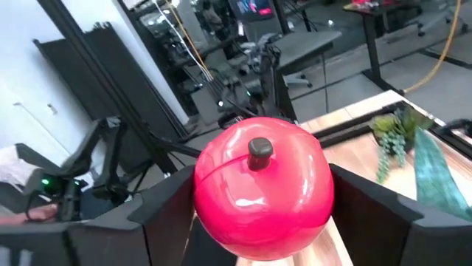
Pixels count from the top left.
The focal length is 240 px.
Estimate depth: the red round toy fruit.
The camera is 80 millimetres from the red round toy fruit.

